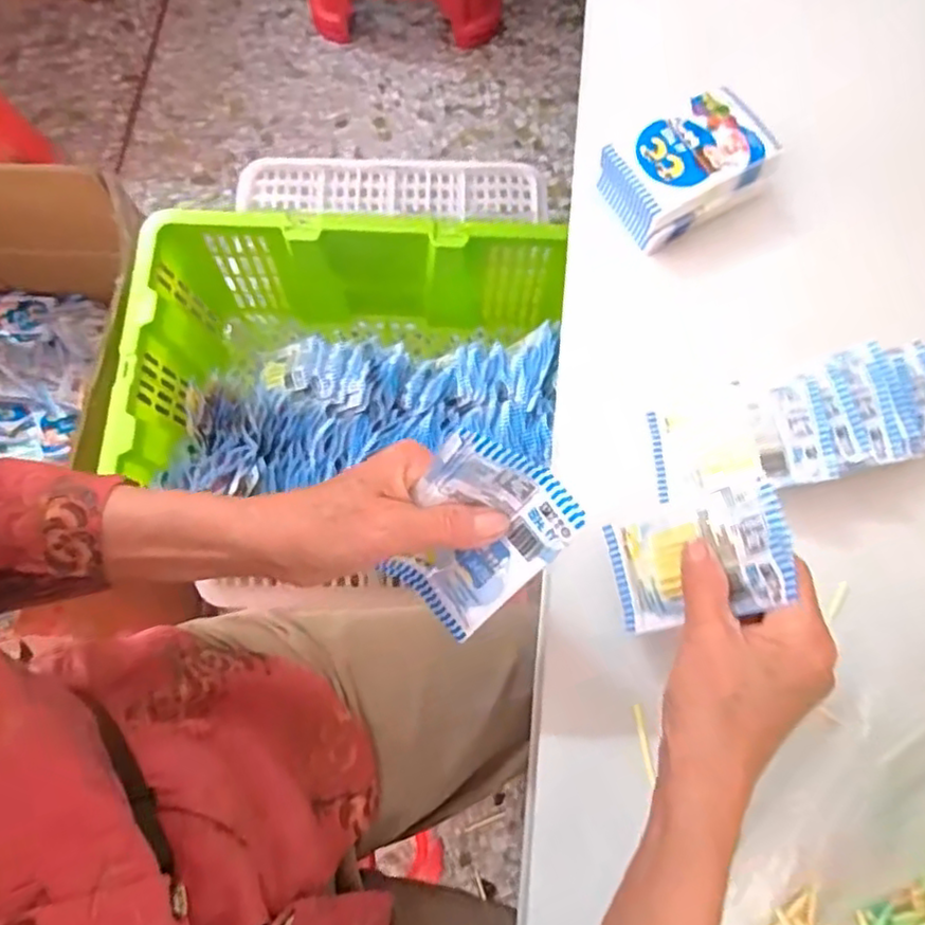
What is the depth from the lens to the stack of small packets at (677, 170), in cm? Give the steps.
Edges: (610, 210), (761, 120)
Real span parallel to the image plane ≈ 12.5 cm
Span in pixels = √((761 − 610)² + (210 − 120)²) = 176 px
Focal length ≈ 680 px
Depth = focal length × real span ÷ span in pixels = 680 × 12.5 ÷ 176 = 48.3 cm
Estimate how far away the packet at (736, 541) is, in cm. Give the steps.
Edges: (614, 581), (792, 537)
Real span parallel to the image plane ≈ 9.8 cm
Span in pixels = √((792 − 614)² + (581 − 537)²) = 183 px
Depth = focal length × real span ÷ span in pixels = 680 × 9.8 ÷ 183 = 36.4 cm
